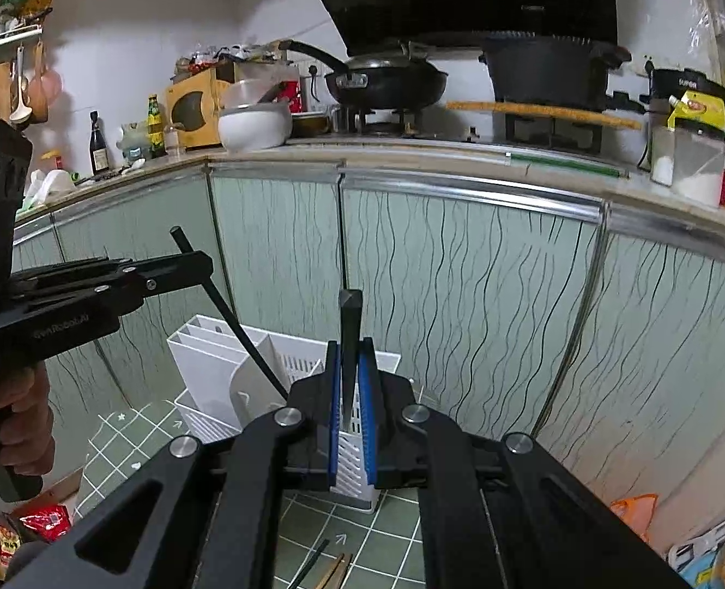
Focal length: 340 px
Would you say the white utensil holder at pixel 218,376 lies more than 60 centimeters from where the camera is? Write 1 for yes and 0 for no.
0
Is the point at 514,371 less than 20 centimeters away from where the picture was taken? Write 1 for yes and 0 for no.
0
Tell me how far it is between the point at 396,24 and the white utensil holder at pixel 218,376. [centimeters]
Roughly 106.2 centimeters.
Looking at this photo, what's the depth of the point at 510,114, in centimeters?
It's roughly 62.5 centimeters from the lens.
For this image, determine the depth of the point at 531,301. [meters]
It's 0.473 meters away.
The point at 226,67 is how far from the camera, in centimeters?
Estimated at 84.5 centimeters.
